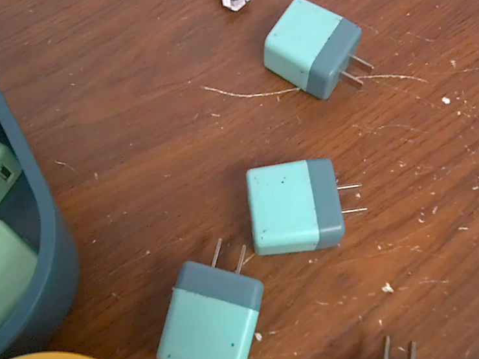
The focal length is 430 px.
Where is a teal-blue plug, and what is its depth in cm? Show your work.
Pixel: (312, 39)
Opposite edges: (298, 87), (342, 17)
Apparent span = √((342 − 298)² + (87 − 17)²) = 83 px
True span ≈ 4.6 cm
Distance from the camera = focal length × true span ÷ apparent span = 430 × 4.6 ÷ 83 = 23.8 cm
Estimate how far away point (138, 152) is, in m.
0.254
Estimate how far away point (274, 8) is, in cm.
29.3
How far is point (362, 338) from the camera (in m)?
0.222
